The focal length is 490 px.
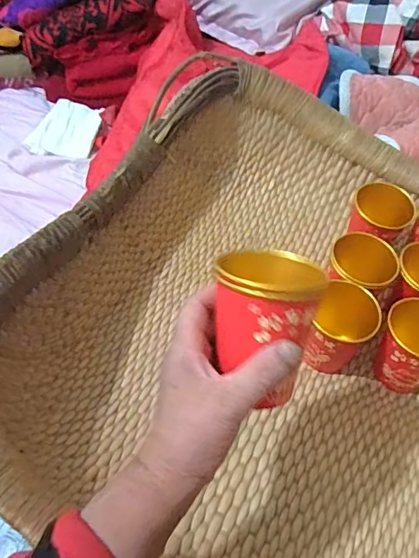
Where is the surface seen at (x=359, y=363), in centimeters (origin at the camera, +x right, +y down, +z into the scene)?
(16.7, 9.1, 53.5)

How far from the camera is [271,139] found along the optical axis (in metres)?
0.65

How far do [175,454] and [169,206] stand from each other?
0.36m

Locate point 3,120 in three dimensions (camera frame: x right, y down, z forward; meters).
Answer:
(-0.409, -0.321, 0.985)

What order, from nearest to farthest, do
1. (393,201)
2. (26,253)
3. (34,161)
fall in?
(26,253), (393,201), (34,161)

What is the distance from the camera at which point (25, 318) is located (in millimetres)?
440

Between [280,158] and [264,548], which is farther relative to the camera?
[280,158]

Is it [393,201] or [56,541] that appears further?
[393,201]

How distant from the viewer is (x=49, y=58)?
94.5 cm

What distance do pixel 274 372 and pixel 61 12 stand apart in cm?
91.0

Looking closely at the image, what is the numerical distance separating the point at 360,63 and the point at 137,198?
616 mm

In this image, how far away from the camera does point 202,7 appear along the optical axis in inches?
41.47

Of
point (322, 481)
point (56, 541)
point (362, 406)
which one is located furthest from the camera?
point (362, 406)

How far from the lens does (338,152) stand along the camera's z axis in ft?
2.13

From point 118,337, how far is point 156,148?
8.42 inches

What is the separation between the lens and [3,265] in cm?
39.9

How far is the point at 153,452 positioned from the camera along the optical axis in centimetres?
28.5

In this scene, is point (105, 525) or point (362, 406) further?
point (362, 406)

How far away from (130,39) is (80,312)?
2.198 feet

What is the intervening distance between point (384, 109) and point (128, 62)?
0.51 m

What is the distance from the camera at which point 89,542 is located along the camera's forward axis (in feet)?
0.88

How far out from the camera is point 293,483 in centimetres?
45.5

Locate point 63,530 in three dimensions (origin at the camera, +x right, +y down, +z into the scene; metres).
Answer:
(-0.078, 0.135, 0.274)
